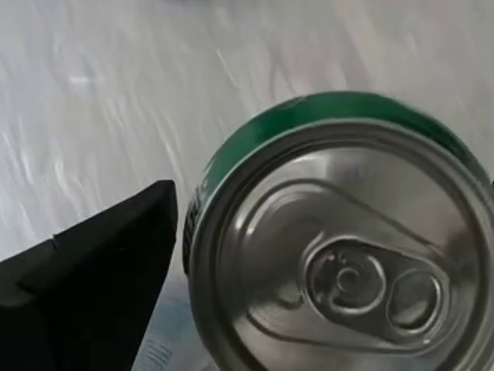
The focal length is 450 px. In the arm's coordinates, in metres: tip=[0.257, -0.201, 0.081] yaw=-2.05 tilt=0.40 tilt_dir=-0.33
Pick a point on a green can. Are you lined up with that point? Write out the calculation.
Green can: at (349, 241)
Spot straight below the gripper: (335, 205)
Gap right in the picture ≈ 0.002 m
Gap up in the picture ≈ -0.001 m
Picture right, in the arm's axes = (cos(yaw), sin(yaw)) = (cos(-2.05), sin(-2.05)) = (-0.461, -0.887)
Picture up, in the arm's axes = (-sin(yaw), cos(yaw)) = (0.887, -0.461)
Move = gap right × picture right + gap up × picture up = 0.002 × (-0.461, -0.887) + (-0.001) × (0.887, -0.461) = (-0.002, -0.001) m
Target = tip + move = (0.257, -0.201) + (-0.002, -0.001) = (0.255, -0.202) m
Distance to move = √((-0.002)² + (-0.001)²) = 0.002 m
Lined up (within 0.02 m)? 0.002 < 0.02, so yes
